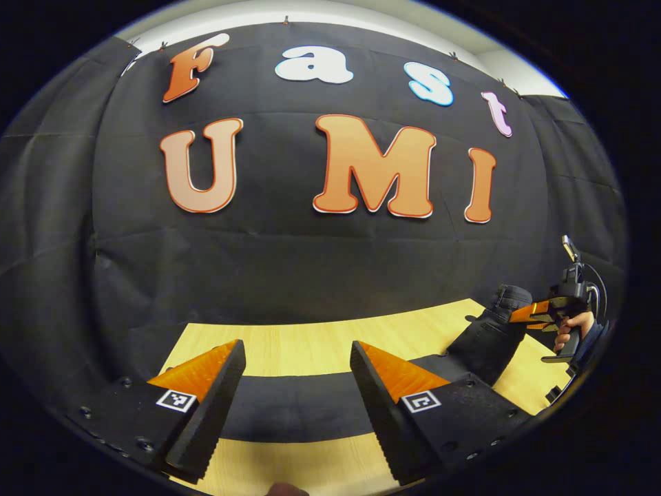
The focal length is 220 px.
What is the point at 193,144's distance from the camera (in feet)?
1.673

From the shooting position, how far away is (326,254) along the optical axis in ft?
2.144

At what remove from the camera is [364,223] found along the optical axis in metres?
0.640

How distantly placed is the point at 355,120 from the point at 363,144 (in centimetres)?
8.7

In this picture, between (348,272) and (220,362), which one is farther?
(348,272)

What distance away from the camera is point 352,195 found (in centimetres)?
60.5

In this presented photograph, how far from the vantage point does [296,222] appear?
613mm

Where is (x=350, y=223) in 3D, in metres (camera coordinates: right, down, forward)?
(0.058, -0.080, 0.634)

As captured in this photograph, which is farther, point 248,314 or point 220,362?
point 248,314

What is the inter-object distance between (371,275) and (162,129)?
0.910 metres

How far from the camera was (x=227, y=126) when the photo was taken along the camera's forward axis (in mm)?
501

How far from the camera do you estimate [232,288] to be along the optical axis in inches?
25.38

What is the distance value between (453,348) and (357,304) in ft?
1.204

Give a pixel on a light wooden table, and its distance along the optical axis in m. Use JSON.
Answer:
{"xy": [299, 344], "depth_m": 0.584}

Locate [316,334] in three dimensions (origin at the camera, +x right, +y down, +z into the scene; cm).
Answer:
(-3.8, 30.9, 64.6)

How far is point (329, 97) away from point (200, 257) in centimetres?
68.6

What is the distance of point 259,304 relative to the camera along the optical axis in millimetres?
675
